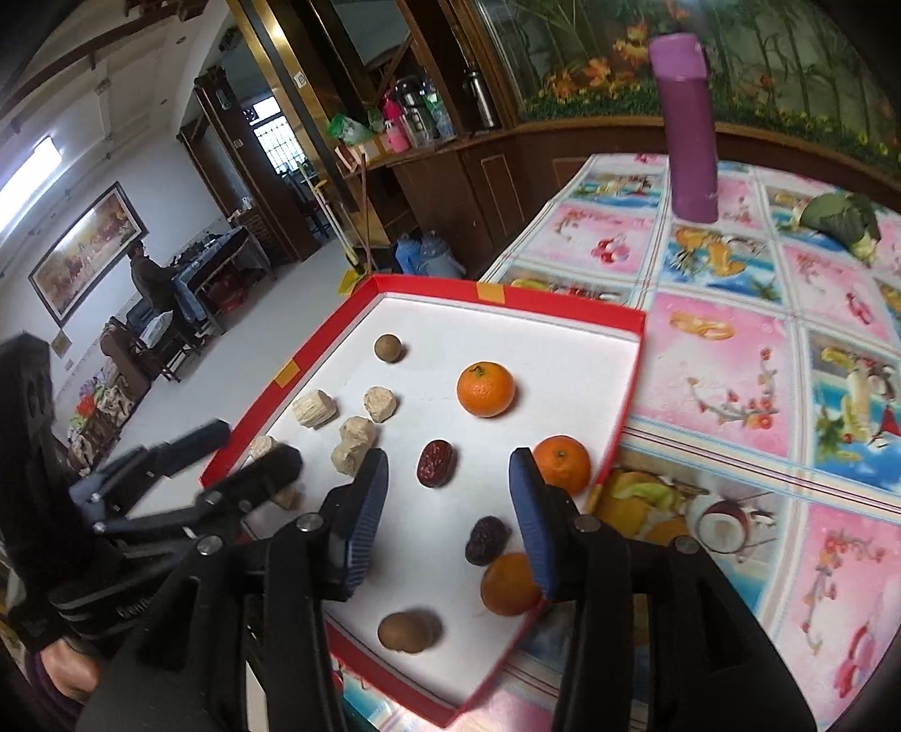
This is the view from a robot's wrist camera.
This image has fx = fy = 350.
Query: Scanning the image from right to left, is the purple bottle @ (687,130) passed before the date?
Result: yes
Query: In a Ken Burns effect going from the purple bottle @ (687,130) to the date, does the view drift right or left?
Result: left
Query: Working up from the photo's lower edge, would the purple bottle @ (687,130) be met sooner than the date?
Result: no
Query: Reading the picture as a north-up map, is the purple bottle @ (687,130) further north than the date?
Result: yes
